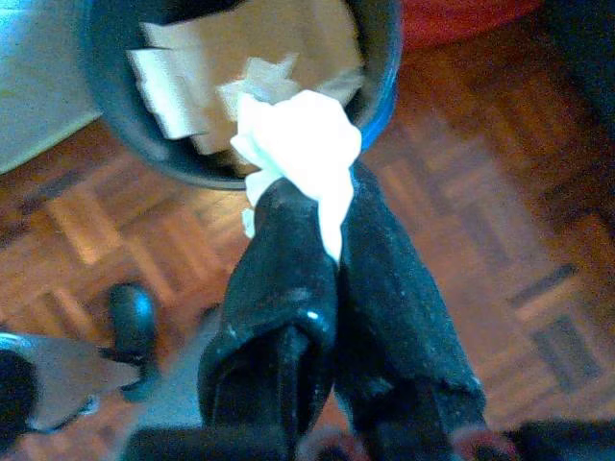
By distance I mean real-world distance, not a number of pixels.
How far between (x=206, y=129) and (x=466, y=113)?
41.9 centimetres

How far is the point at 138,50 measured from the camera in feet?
1.193

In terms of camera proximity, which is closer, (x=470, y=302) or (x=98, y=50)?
(x=98, y=50)

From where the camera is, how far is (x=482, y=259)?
0.626 m

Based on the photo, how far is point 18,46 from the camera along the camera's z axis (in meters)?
0.360

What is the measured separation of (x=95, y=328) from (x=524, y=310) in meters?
0.690

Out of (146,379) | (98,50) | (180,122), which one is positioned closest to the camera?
(98,50)

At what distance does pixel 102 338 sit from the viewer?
0.616m

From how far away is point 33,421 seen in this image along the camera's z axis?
1.089 ft

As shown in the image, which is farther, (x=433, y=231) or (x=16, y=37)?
(x=433, y=231)

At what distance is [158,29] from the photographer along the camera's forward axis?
14.88 inches

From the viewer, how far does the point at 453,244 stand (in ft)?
2.049

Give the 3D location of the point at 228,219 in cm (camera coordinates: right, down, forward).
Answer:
(-12.4, -1.0, 60.8)

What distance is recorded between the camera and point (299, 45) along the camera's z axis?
39.8 cm

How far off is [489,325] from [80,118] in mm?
703

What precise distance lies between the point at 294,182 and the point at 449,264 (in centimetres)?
61.0

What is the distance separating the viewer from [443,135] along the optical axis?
2.013ft

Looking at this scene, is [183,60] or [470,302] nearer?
[183,60]

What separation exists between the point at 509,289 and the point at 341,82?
0.453 metres

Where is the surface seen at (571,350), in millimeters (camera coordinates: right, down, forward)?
(427, 201, 627)

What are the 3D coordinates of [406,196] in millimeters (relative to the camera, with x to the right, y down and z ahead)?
(159, -48, 623)

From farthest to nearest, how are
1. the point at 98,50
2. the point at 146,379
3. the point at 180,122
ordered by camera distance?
the point at 146,379
the point at 180,122
the point at 98,50

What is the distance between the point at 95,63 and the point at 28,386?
276 mm
